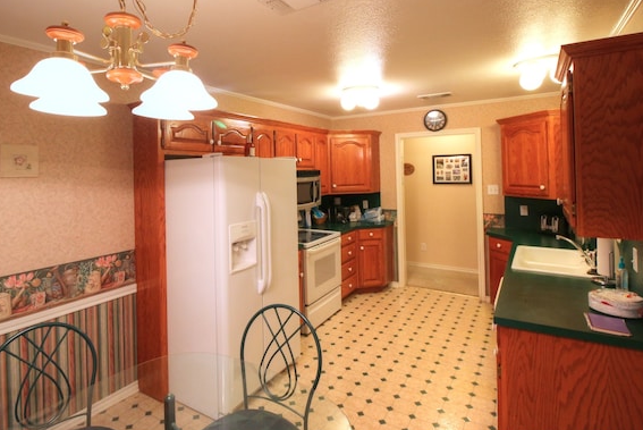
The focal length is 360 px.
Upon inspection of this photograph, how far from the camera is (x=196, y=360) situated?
2.28 meters

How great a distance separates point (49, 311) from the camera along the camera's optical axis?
219 centimetres

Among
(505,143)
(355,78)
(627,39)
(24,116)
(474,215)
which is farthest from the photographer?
(474,215)

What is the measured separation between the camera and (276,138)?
3587 mm

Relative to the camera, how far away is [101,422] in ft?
6.52

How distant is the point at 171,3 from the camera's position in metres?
1.70

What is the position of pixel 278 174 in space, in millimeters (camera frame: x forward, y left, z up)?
(2784, 339, 320)

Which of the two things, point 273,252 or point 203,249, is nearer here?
point 203,249

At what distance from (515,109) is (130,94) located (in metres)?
3.87

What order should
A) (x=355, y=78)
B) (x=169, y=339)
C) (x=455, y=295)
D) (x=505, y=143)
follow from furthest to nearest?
(x=455, y=295)
(x=505, y=143)
(x=355, y=78)
(x=169, y=339)

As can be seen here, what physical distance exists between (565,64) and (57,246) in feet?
9.83

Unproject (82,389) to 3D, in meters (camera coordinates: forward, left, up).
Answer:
(2.32, 1.56, -1.14)

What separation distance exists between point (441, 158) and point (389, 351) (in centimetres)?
353

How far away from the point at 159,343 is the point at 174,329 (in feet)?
0.52

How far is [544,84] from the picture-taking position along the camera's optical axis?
3538 millimetres

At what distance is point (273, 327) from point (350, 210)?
8.50 feet

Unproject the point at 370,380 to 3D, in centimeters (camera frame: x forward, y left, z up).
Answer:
(271, -37, -125)

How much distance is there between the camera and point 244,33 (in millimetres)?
2081

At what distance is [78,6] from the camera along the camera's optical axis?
1694 millimetres

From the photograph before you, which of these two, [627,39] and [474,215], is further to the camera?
[474,215]

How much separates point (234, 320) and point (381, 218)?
9.45ft

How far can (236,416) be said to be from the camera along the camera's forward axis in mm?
1670
